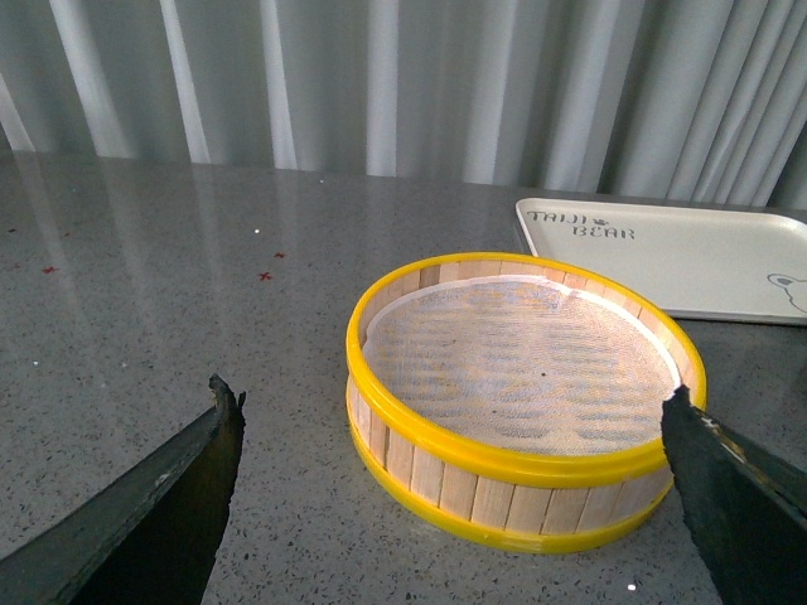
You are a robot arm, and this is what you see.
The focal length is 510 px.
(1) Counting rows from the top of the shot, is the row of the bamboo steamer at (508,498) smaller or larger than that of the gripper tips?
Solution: Larger.
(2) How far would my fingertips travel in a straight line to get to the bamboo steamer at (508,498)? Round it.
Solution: About 16 centimetres.
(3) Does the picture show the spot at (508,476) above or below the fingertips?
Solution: Below.
